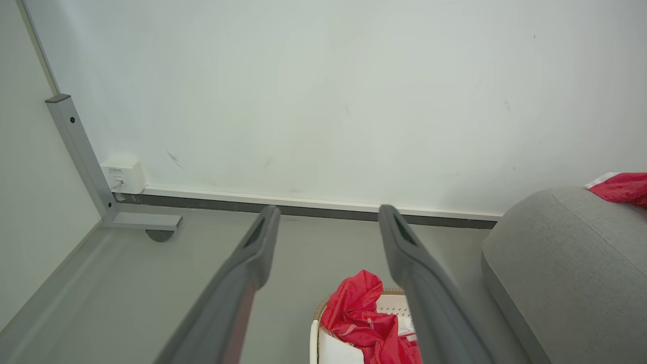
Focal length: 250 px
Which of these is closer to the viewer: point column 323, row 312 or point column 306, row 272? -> point column 323, row 312
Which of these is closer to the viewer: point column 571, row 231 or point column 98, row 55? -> point column 571, row 231
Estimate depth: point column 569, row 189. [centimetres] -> 52.3
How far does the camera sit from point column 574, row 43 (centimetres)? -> 55.5
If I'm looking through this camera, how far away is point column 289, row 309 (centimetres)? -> 57.5
